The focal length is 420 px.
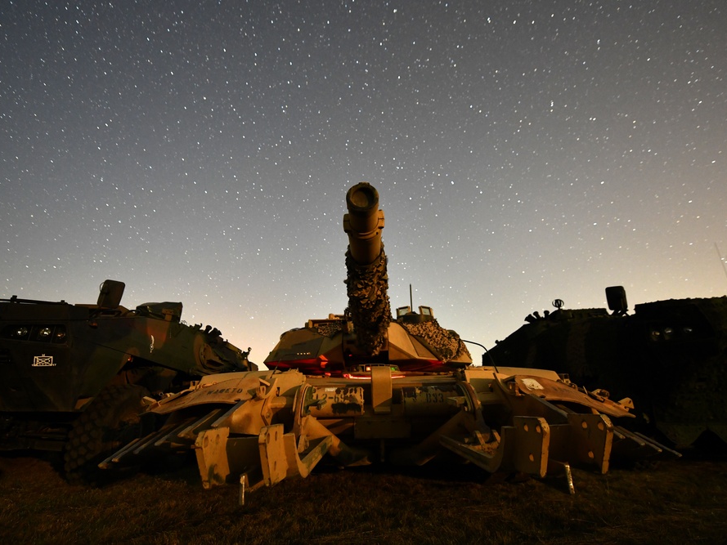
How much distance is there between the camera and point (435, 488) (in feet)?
15.2

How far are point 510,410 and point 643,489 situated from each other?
1.81 meters

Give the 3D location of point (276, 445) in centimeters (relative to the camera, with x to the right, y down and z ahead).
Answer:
(-64, 128, 312)

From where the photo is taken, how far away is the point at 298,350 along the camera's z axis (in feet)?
21.6

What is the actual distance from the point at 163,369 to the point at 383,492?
5423mm

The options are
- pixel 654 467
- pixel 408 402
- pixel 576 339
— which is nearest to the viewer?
pixel 408 402

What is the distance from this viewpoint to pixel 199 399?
4.26 m

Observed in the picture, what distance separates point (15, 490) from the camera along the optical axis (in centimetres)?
485

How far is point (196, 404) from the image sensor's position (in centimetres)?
419

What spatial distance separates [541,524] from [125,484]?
4740 millimetres

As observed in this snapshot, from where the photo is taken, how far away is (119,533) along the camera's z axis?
11.4 ft

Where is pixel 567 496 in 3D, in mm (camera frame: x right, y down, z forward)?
(2074, 2278, 4308)

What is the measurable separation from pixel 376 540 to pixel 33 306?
5.61m

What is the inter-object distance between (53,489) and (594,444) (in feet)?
18.9

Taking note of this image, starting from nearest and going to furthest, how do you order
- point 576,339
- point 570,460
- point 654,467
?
point 570,460, point 654,467, point 576,339

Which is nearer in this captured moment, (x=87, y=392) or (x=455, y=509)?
(x=455, y=509)

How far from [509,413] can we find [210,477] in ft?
9.68

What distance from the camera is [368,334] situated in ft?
17.5

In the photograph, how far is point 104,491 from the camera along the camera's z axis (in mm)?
4854

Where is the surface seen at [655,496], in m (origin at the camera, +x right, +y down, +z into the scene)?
(2.99, 2.30, 4.35)

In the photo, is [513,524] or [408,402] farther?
[408,402]

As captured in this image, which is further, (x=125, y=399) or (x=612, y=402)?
(x=125, y=399)

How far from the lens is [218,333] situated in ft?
38.6
